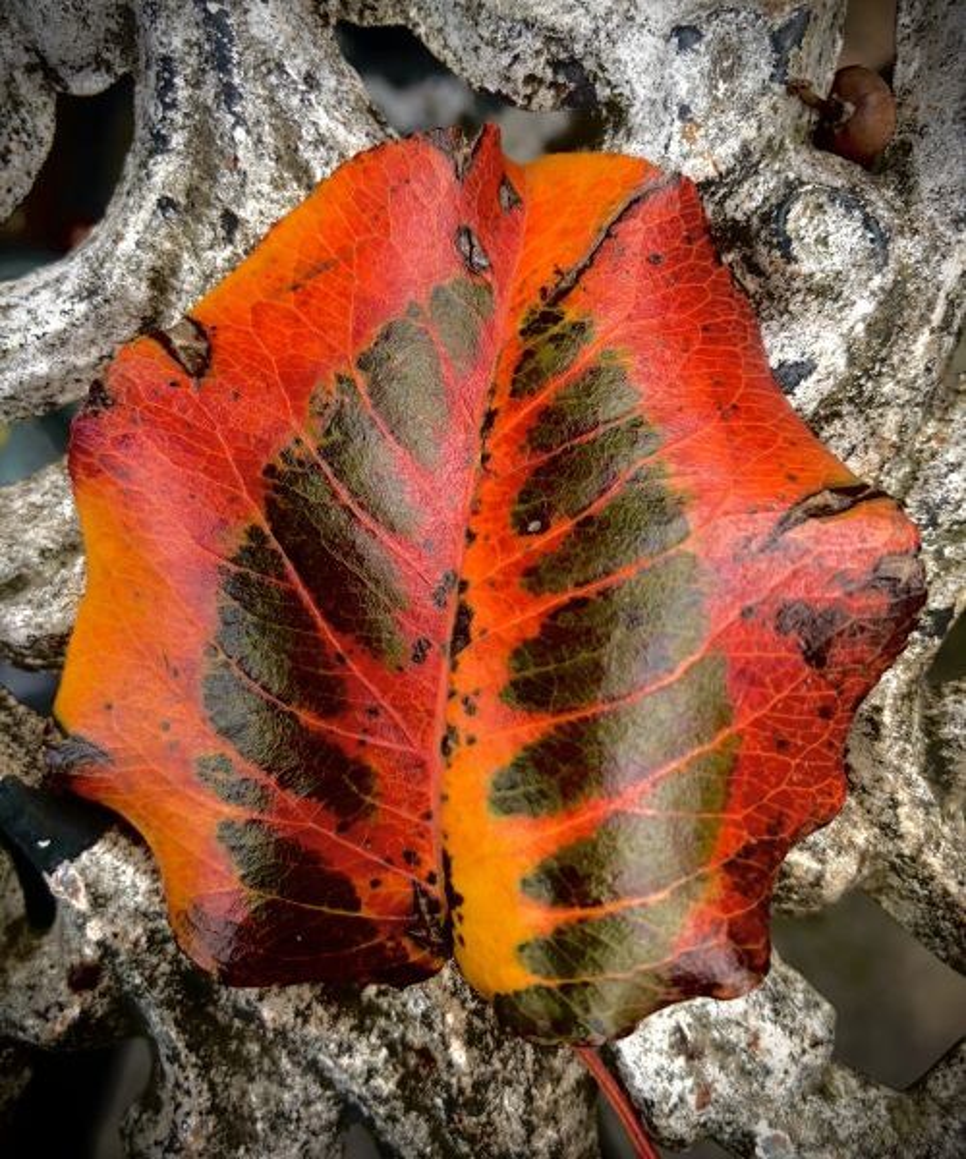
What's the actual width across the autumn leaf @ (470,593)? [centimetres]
Roughly 7 cm
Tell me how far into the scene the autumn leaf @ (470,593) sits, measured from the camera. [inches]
Roughly 4 in
